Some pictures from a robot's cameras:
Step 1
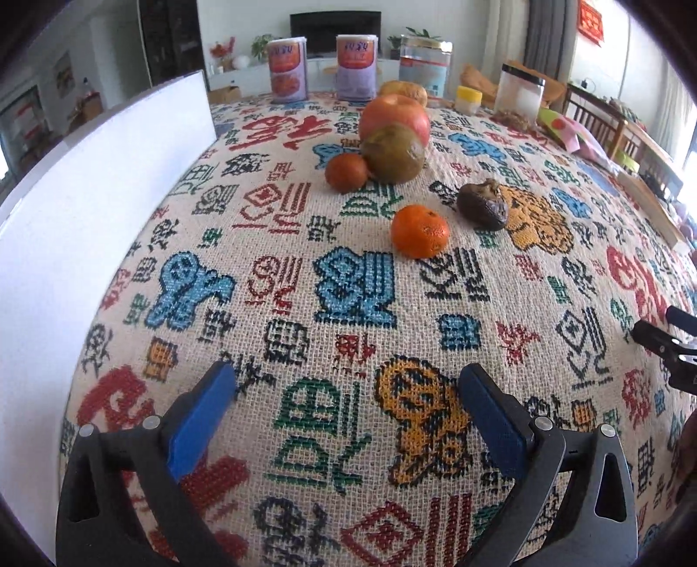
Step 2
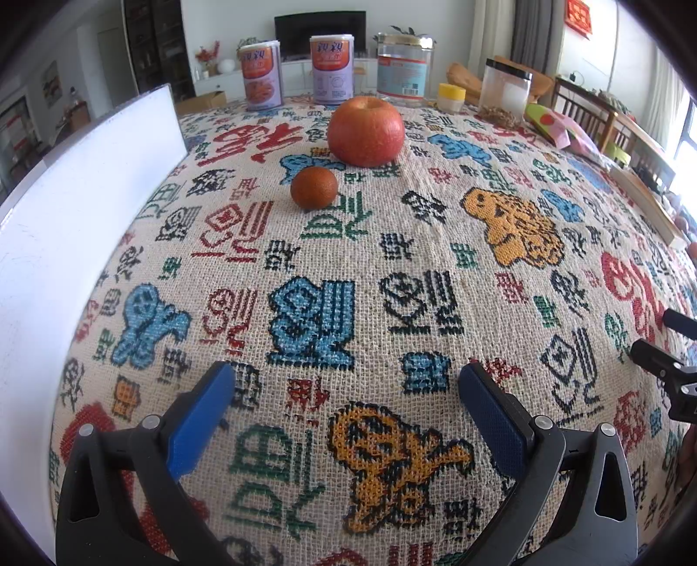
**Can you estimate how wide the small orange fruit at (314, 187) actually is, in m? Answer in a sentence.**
A gripper closing on the small orange fruit at (314, 187) needs an opening of about 0.032 metres.

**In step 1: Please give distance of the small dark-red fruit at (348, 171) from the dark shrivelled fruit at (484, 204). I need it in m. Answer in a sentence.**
From the small dark-red fruit at (348, 171) to the dark shrivelled fruit at (484, 204) it is 0.097 metres.

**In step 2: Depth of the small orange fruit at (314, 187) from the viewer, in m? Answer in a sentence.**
Looking through the camera, the small orange fruit at (314, 187) is about 0.166 metres away.

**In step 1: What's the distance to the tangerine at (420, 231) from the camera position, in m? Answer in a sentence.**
In camera coordinates, the tangerine at (420, 231) has a depth of 0.138 metres.

